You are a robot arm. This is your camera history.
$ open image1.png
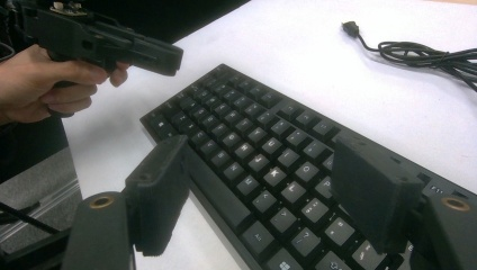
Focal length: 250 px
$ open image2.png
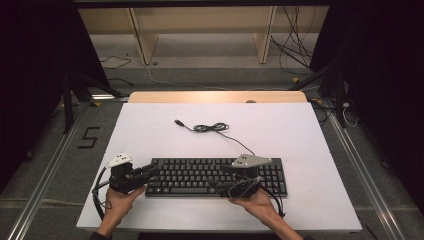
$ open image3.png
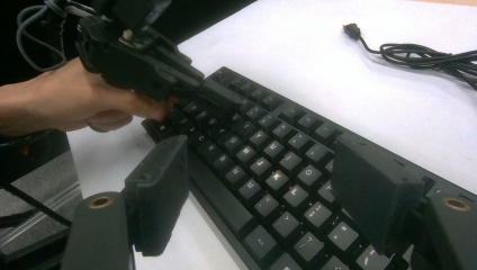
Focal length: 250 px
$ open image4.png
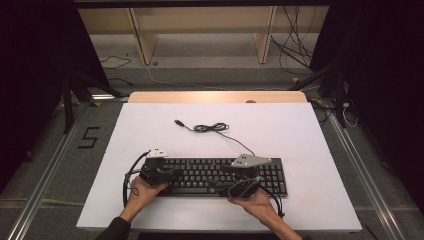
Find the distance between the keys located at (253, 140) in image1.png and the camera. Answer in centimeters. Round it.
Around 21 cm.
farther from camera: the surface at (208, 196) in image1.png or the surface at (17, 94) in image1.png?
The surface at (17, 94) in image1.png.
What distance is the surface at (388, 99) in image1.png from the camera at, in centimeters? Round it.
Around 24 cm.
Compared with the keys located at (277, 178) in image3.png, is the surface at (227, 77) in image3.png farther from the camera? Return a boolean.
True
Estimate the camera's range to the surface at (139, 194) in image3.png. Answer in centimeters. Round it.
Around 6 cm.
